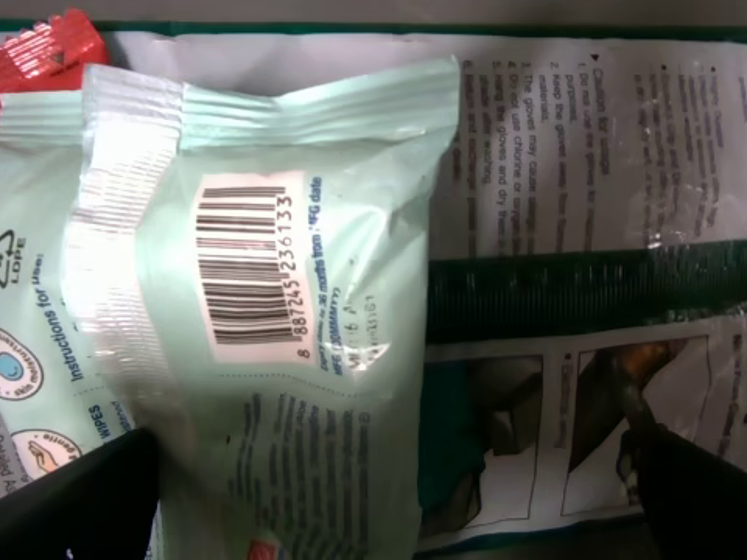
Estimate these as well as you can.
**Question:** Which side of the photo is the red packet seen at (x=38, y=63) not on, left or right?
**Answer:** Right.

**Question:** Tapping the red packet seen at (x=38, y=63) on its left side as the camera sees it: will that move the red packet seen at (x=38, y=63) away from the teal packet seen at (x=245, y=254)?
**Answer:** No.

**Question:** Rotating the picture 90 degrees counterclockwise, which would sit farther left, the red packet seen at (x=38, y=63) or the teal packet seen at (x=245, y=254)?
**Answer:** The red packet.

